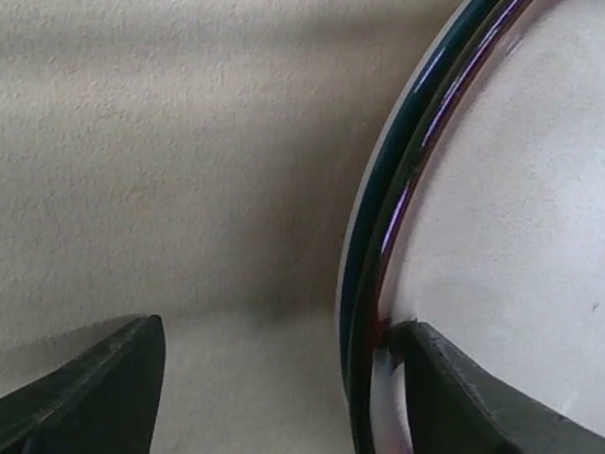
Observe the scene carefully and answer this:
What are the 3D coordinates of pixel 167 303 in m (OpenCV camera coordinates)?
(-0.032, 0.018, 0.155)

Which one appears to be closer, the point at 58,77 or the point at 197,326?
the point at 58,77

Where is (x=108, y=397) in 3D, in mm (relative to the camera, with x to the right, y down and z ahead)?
(-32, 28, 107)

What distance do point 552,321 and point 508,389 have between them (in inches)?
3.76

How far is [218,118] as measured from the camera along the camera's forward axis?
143 millimetres

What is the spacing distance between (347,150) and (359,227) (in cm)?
3.6

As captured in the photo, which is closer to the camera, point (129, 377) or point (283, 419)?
point (129, 377)

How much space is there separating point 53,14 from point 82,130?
0.023 meters

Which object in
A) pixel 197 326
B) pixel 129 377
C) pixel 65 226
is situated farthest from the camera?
pixel 197 326

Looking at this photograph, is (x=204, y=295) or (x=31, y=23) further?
(x=204, y=295)

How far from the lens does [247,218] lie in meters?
0.155

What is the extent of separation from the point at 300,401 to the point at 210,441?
2.6 cm

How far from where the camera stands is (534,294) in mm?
181

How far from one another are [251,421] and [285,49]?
100 mm

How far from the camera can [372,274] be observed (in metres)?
0.123

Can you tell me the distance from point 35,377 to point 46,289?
2.2 cm

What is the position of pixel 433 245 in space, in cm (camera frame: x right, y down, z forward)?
(3.2, 0.5, 15.7)

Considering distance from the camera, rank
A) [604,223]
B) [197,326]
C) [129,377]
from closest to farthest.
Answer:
[129,377]
[197,326]
[604,223]

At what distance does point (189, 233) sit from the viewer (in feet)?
0.495

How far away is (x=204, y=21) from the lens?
0.134m

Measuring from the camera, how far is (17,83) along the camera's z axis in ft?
0.411

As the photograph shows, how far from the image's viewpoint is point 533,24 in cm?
14.7

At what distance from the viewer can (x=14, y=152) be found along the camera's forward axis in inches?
5.11
